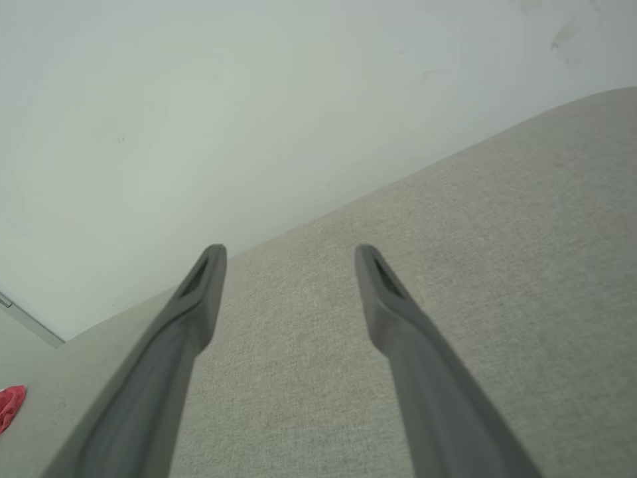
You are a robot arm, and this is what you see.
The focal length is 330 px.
distance camera point (335, 44)
In cm, please. Leave out the unit.
51.9

Roughly how far is point (500, 369) from point (335, 44) in the actual scene in cm? Leave out the unit.
51.3

How far is point (255, 101) from me, looking through this camera in cm? Leave out the unit.
56.2

How far is point (594, 145) to point (448, 364) in cm? Leave out the unit.
35.6

what is distance of point (594, 145) to the camera
In cm, please. Leave out the unit.
31.6

Okay, point (448, 364) versus point (320, 453): which one's closer to the camera?
point (448, 364)

If I'm looking through this camera, how far away is point (500, 369) in cm? Leave out the unit.
19.8

What depth would a depth sensor at the camera report for point (519, 348) in cm? Leave out the unit.
20.2

